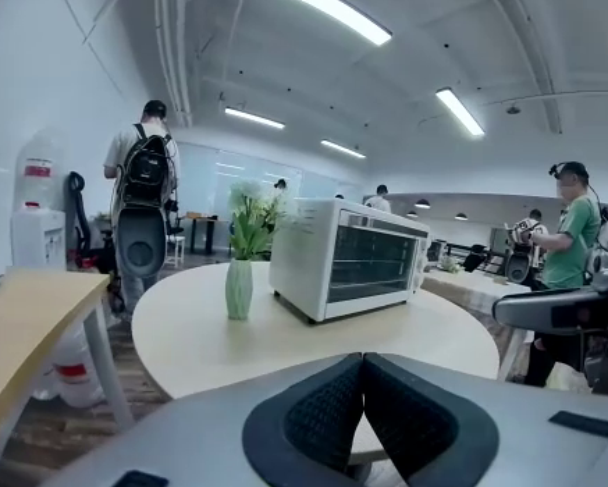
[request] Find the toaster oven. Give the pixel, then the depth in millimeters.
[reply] (x=348, y=256), 456 mm
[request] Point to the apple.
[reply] I don't see the apple anywhere in the frame.
